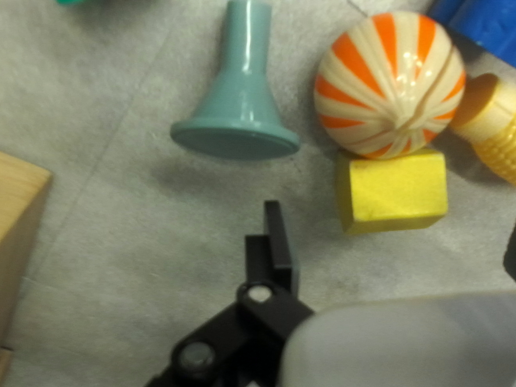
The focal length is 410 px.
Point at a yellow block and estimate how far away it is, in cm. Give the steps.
Pixel: (395, 198)
Endpoints: (335, 193), (446, 187)
Size in the image = √((446 - 335)² + (193 - 187)²) = 111 px
True size ≈ 4.7 cm
Distance = focal length · true size / size in the image = 410 · 4.7 / 111 = 17.4 cm
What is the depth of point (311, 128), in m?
0.19
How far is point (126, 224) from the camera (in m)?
0.22
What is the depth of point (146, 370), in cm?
29.4
